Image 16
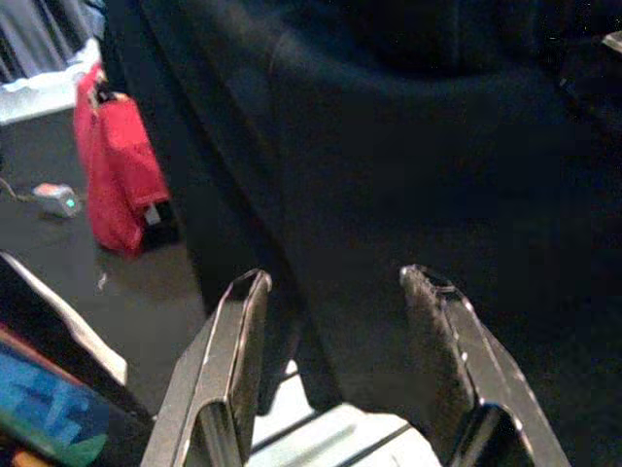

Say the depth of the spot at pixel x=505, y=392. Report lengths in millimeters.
68

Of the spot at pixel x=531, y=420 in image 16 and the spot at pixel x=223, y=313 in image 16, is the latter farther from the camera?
Yes

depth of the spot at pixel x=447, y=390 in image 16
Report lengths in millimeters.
76

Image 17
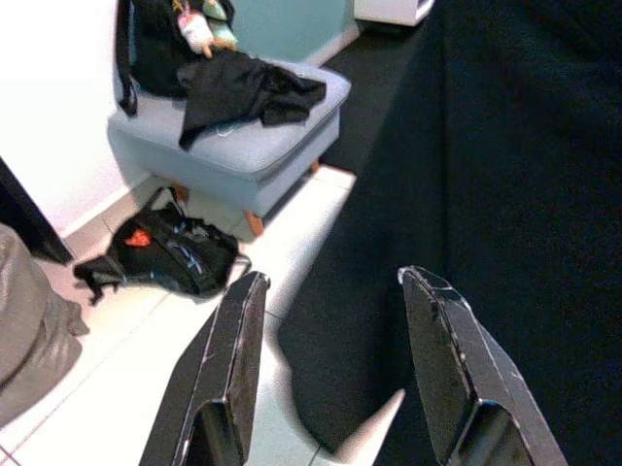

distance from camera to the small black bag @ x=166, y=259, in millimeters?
1094

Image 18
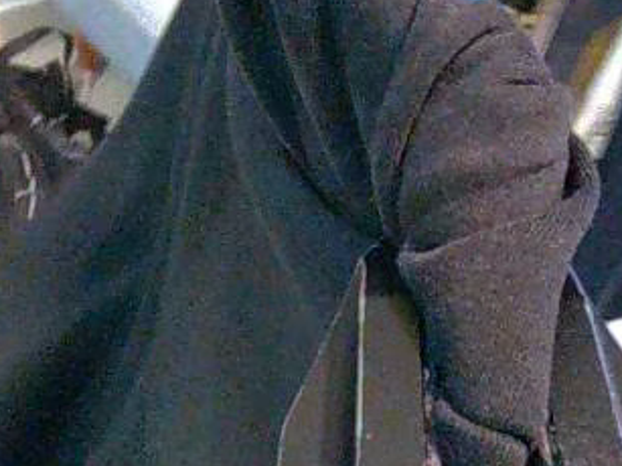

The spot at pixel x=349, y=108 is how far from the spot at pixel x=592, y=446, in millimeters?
54

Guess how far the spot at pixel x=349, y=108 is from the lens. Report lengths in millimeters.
106

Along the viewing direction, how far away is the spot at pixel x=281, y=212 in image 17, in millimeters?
1313

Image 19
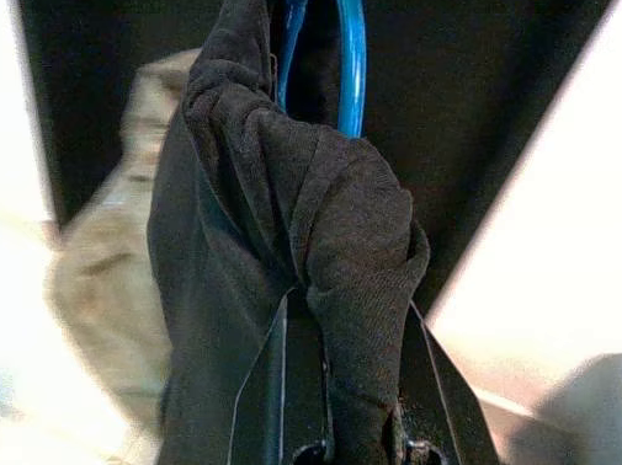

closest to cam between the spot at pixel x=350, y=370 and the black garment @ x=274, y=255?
spot at pixel x=350, y=370

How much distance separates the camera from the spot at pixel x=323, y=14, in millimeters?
166

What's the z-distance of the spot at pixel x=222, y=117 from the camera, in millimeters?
109

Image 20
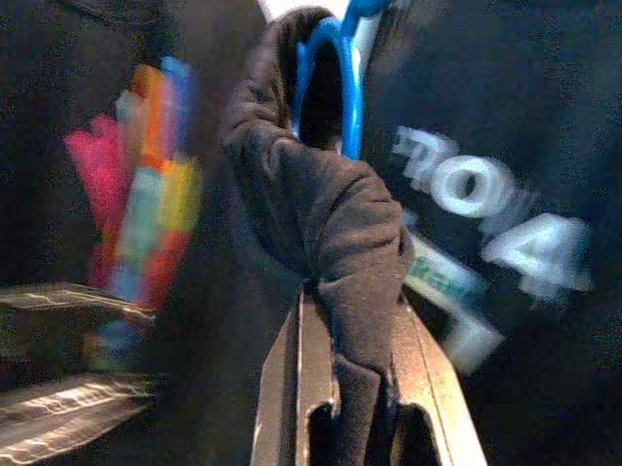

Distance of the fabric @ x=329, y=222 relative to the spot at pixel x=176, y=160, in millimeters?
355

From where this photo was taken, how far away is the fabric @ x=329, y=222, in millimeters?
87

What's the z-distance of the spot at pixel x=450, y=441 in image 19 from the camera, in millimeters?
65

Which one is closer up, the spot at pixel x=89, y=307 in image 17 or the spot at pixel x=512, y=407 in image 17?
spot at pixel x=512, y=407 in image 17

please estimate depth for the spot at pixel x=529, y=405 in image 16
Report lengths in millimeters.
67

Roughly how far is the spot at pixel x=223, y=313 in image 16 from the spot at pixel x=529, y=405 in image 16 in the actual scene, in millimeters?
61

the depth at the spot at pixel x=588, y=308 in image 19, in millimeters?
823

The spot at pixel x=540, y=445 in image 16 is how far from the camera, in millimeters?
64

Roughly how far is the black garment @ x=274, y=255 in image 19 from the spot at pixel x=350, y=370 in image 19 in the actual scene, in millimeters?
38

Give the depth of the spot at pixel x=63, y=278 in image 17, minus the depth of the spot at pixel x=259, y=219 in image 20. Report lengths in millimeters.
979

